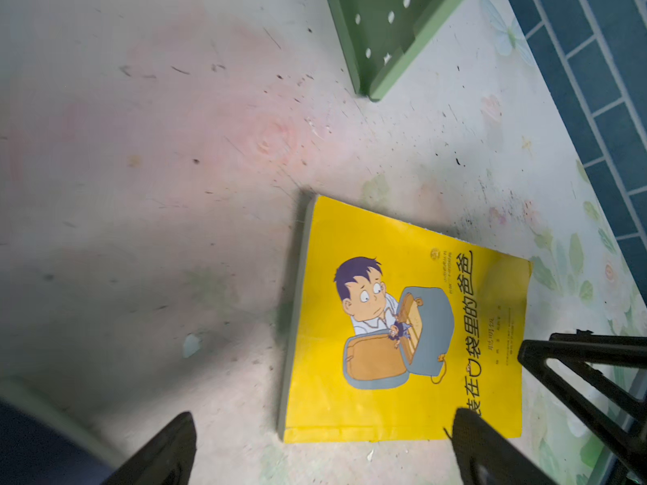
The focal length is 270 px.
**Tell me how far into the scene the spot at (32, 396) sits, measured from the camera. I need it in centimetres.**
12cm

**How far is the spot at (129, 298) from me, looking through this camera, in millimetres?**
145mm

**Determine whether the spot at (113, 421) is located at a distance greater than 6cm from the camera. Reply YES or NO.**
YES

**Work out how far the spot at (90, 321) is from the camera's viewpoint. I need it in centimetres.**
14cm

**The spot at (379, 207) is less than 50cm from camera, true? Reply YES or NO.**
YES

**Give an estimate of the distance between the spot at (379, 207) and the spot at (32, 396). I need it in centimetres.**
23cm

